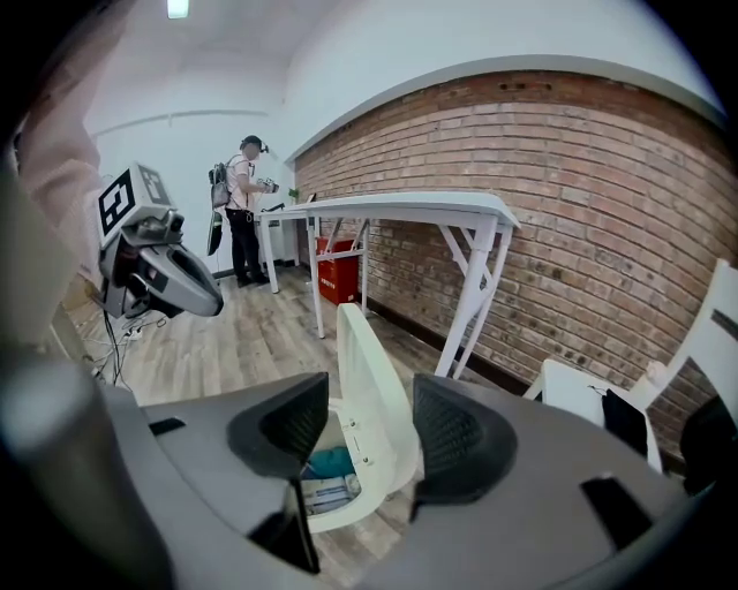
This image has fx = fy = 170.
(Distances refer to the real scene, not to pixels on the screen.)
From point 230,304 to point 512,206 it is 202 centimeters.
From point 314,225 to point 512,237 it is 85 centimeters.
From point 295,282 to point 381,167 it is 140 centimeters.
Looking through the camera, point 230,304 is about 130 centimeters away.
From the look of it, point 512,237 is 56 centimeters from the camera.
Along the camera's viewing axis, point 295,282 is 180 centimeters out.
